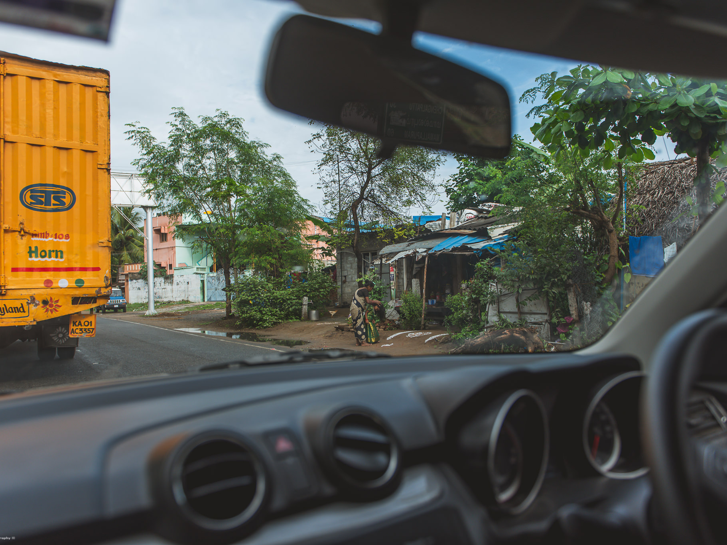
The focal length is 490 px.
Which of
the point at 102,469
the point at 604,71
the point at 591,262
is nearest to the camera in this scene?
the point at 102,469

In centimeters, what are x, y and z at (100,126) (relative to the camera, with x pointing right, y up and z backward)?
(-310, 172, -574)

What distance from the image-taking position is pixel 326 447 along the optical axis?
135cm

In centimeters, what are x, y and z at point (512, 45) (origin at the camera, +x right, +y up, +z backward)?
(53, 81, -172)

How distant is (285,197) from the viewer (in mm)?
13595

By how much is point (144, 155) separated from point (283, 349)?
372cm

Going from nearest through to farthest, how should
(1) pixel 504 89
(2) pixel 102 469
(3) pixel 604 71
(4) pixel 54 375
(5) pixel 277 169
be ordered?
1. (2) pixel 102 469
2. (1) pixel 504 89
3. (3) pixel 604 71
4. (4) pixel 54 375
5. (5) pixel 277 169

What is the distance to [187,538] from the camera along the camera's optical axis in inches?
43.5

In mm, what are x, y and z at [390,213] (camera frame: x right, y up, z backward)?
(713, 1563, -12768)

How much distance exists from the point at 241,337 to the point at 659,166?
659cm

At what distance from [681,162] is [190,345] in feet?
24.2

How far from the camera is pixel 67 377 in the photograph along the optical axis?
466 centimetres

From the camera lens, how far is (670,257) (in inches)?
93.5

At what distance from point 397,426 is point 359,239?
590 inches

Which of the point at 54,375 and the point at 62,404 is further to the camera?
the point at 54,375

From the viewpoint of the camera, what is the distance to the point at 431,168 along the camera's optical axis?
411 centimetres

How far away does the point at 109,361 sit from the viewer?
602 centimetres

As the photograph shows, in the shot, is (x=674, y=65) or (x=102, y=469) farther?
(x=674, y=65)

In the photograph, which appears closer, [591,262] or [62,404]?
[62,404]

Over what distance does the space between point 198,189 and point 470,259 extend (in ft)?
29.2

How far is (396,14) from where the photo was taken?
1394 millimetres

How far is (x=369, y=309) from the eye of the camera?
1059 cm

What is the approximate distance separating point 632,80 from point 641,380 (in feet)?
5.11
